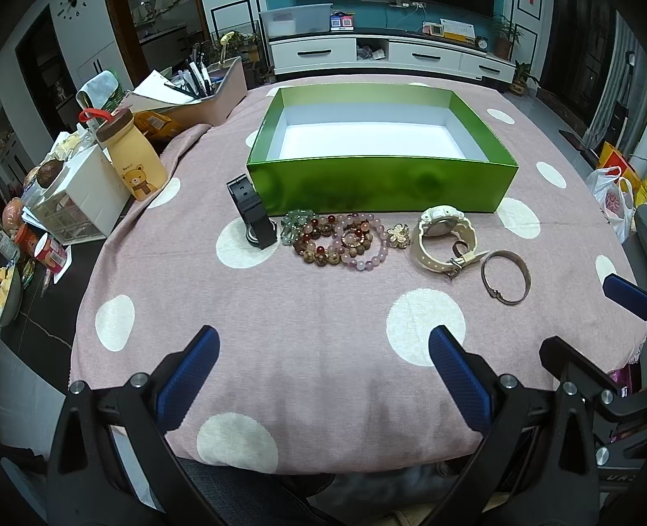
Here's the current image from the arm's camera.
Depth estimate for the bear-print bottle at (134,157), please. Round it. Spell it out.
twenty-six centimetres
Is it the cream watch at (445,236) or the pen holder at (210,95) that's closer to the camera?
the cream watch
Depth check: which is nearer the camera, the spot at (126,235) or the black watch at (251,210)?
the black watch at (251,210)
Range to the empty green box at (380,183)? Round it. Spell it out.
twenty-three centimetres
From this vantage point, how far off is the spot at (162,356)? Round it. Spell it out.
twenty centimetres
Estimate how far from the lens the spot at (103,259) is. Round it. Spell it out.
twenty-four centimetres
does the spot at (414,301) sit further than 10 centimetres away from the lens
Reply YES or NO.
YES
